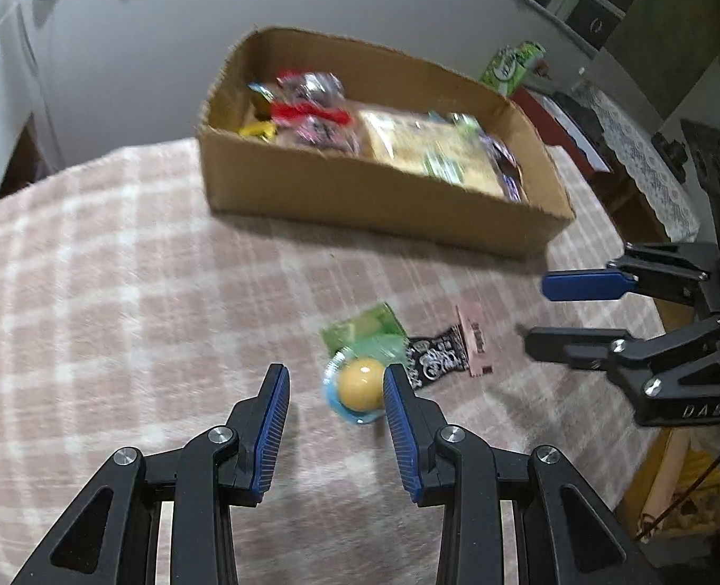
### Give the depth of pixel x=587, y=257 relative to the camera. No need to be exact. Tell me briefly.
12 in or so.

### Relative to the camera, is pixel x=237, y=285 farther off than pixel x=403, y=235? Yes or no?
no

### What is the depth value of pixel x=573, y=422? No need to be exact. Tell me briefly.
8 in.

### Give me the depth of pixel x=320, y=192. No need to be exact. Tell me briefly.
It's about 7 in away.

### Of pixel x=305, y=502 and pixel x=140, y=55, which has the smaller depth? Tell me briefly.
Pixel x=305, y=502.

### Calculate the distance from pixel x=140, y=55 to pixel x=305, y=502. No need to be exact. Tell me briefly.
Roughly 27 in.

